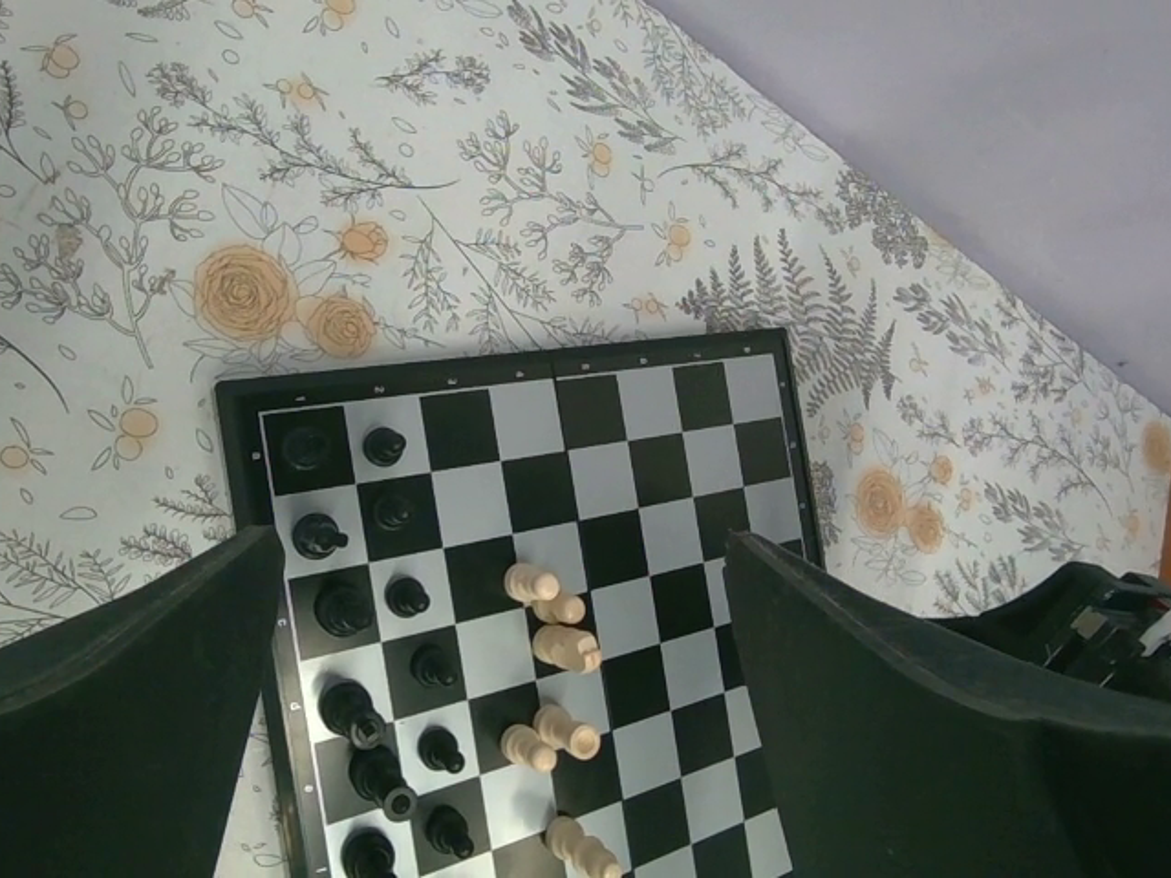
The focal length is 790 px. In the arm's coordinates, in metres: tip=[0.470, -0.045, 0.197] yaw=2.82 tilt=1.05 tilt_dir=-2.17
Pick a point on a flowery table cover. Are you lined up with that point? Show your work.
Flowery table cover: pixel (96, 202)
Spot straight below the gripper: (335, 542)
Offset right in the image: about -0.087 m
Offset up in the image: about 0.127 m
Image right, in the arm's axes = (cos(yaw), sin(yaw)) = (cos(2.82), sin(2.82)) = (-0.949, 0.316)
Image up, in the arm's axes = (-sin(yaw), cos(yaw)) = (-0.316, -0.949)
Move = offset right * image right + offset up * image up = -0.087 * (-0.949, 0.316) + 0.127 * (-0.316, -0.949) = (0.042, -0.148) m
Target = tip + move = (0.470, -0.045) + (0.042, -0.148) = (0.512, -0.193) m
Length of the move = sqrt(0.042^2 + (-0.148)^2) = 0.154 m
Lined up (within 0.02 m)? 0.154 >= 0.02, so no
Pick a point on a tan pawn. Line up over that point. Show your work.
Tan pawn: pixel (527, 750)
Spot straight below the gripper: (335, 542)
Offset right in the image: about 0.079 m
Offset up in the image: about -0.083 m
Image right, in the arm's axes = (cos(yaw), sin(yaw)) = (cos(2.82), sin(2.82)) = (-0.949, 0.316)
Image up, in the arm's axes = (-sin(yaw), cos(yaw)) = (-0.316, -0.949)
Move = offset right * image right + offset up * image up = 0.079 * (-0.949, 0.316) + (-0.083) * (-0.316, -0.949) = (-0.049, 0.104) m
Target = tip + move = (0.470, -0.045) + (-0.049, 0.104) = (0.421, 0.059) m
Length of the move = sqrt((-0.049)^2 + 0.104^2) = 0.115 m
Lined up already (within 0.02 m)? 0.115 >= 0.02, so no
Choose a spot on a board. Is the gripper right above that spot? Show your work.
Board: pixel (608, 452)
Spot straight below the gripper: (335, 542)
Offset right in the image: about 0.127 m
Offset up in the image: about 0.040 m
Image right, in the arm's axes = (cos(yaw), sin(yaw)) = (cos(2.82), sin(2.82)) = (-0.949, 0.316)
Image up, in the arm's axes = (-sin(yaw), cos(yaw)) = (-0.316, -0.949)
Move = offset right * image right + offset up * image up = 0.127 * (-0.949, 0.316) + 0.040 * (-0.316, -0.949) = (-0.133, 0.002) m
Target = tip + move = (0.470, -0.045) + (-0.133, 0.002) = (0.337, -0.043) m
Length of the move = sqrt((-0.133)^2 + 0.002^2) = 0.133 m
Lined up (within 0.02 m)? 0.133 >= 0.02, so no
